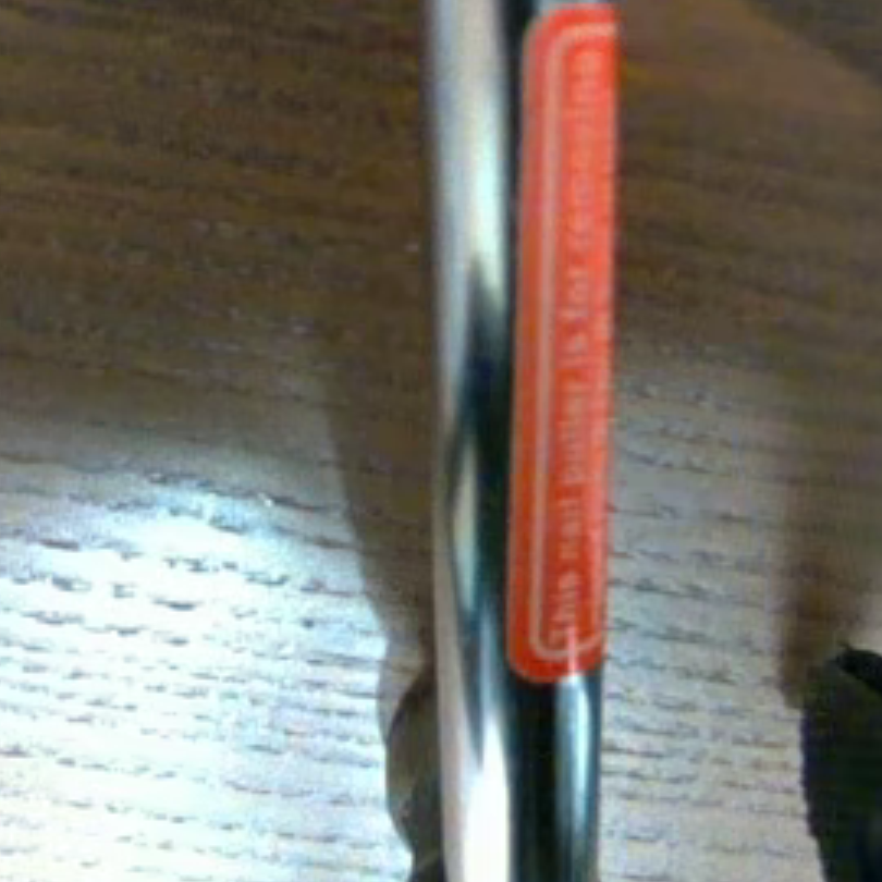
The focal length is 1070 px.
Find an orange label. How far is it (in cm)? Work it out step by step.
Location: (570, 47)
Edges: (553, 678), (573, 8)
Span in the image = sqrt((573 - 553)^2 + (678 - 8)^2) = 670 px
Actual span ≈ 3.9 cm
Depth = focal length * actual span / span in the image = 1070 * 3.9 / 670 = 6.2 cm
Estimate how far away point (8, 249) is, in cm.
8.1
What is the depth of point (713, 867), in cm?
11.1
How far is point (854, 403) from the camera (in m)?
0.088
